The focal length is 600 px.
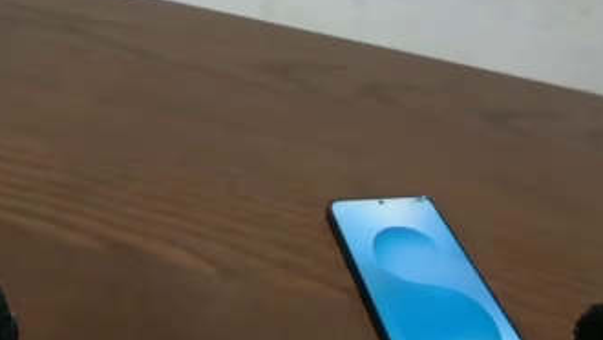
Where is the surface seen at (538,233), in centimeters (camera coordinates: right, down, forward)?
(16.1, 4.2, 40.9)

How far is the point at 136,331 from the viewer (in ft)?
0.925

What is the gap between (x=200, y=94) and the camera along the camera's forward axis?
46.6 cm

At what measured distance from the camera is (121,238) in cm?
32.6

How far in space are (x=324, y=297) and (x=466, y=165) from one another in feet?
0.630

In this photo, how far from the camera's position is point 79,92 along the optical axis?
1.415 ft

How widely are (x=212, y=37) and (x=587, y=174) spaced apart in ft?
1.138

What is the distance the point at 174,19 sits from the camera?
566 mm

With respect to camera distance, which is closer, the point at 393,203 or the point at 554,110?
the point at 393,203

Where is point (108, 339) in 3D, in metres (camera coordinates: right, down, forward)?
(-0.089, 0.077, 0.276)

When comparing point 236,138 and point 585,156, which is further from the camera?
point 585,156

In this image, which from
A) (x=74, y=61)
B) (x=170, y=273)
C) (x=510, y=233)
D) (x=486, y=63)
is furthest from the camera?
(x=486, y=63)

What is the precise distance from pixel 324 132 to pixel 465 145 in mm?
119

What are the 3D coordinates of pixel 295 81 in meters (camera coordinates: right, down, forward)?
(-0.006, -0.078, 0.514)

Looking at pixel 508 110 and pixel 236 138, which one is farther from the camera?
pixel 508 110

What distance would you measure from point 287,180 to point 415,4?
0.915ft

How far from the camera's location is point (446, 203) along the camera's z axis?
1.360 ft

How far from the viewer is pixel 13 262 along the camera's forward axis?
29.9 centimetres

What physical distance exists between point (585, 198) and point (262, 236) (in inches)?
10.32

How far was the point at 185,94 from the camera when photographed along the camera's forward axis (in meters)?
0.461

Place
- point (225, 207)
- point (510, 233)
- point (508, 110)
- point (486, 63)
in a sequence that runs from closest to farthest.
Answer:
point (225, 207)
point (510, 233)
point (508, 110)
point (486, 63)

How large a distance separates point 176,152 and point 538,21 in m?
0.393

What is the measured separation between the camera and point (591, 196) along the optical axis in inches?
18.12
